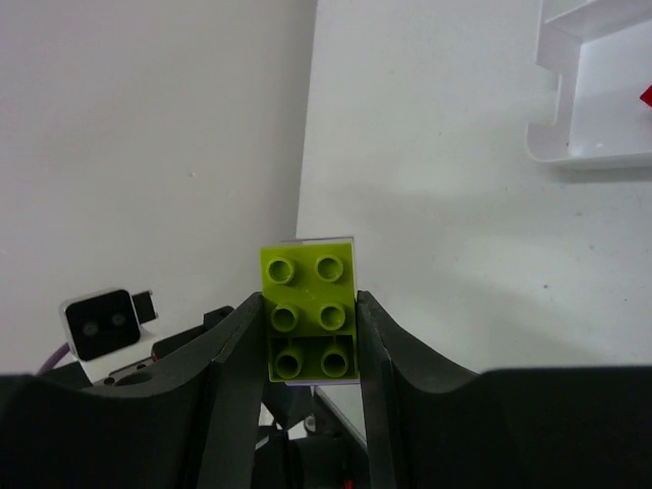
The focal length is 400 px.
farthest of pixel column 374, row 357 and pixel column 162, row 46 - pixel column 162, row 46
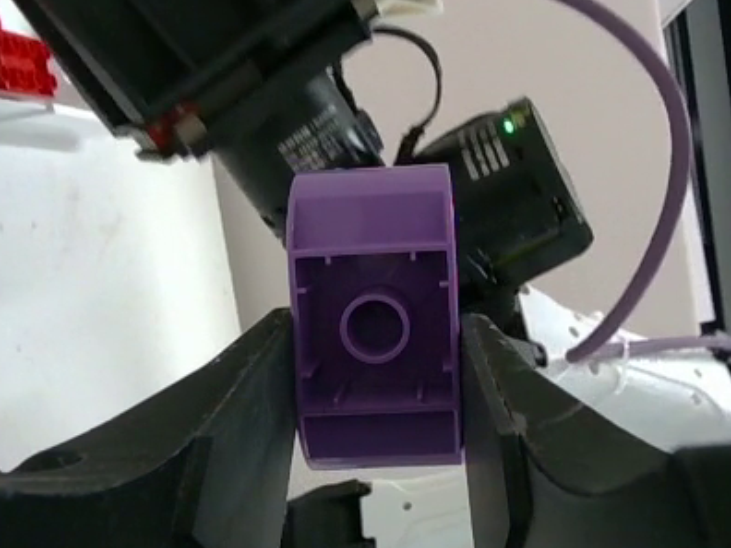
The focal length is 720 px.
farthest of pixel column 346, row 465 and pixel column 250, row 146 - pixel column 250, row 146
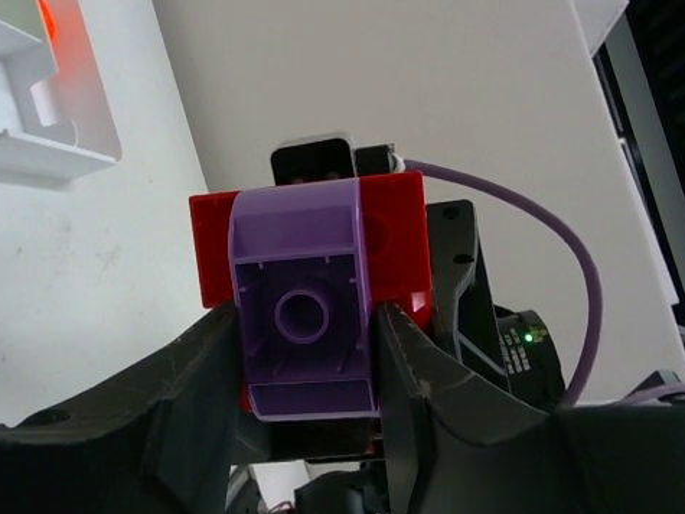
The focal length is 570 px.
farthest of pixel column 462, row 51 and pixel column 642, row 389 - pixel column 462, row 51
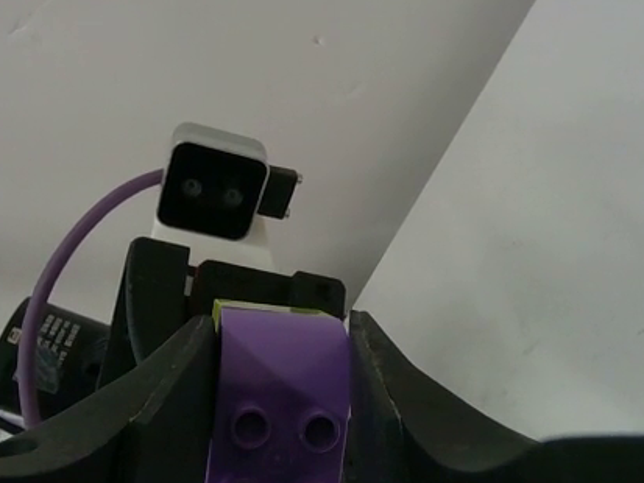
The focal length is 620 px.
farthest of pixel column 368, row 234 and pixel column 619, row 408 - pixel column 368, row 234
